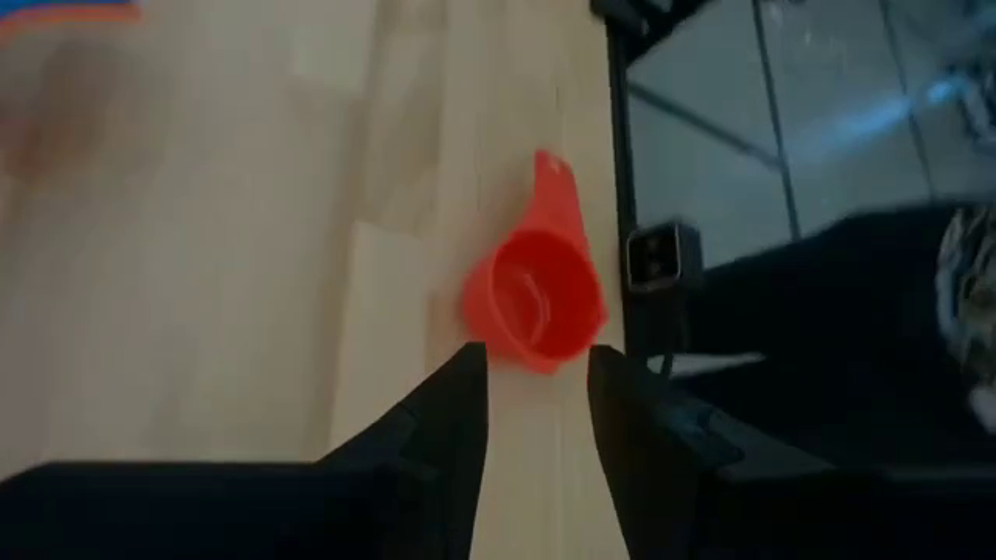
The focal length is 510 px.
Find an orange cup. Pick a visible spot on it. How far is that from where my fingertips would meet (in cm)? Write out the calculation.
Where the fingertips would meet: at (548, 373), depth ≈ 11.0 cm
Orange cup: at (534, 304), depth ≈ 31.5 cm
Forward = object depth - fingertip depth = 31.5 - 11.0 = 20.5 cm
Right of the fingertips ≈ 1.1 cm
Down from the fingertips ≈ -0.7 cm
Straight-line distance = √(forward² + right² + down²) = √(20.5² + 1.1² + (-0.7)²) = 20.5 cm
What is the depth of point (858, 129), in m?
2.891
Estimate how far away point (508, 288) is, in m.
0.309
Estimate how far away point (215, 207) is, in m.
0.243
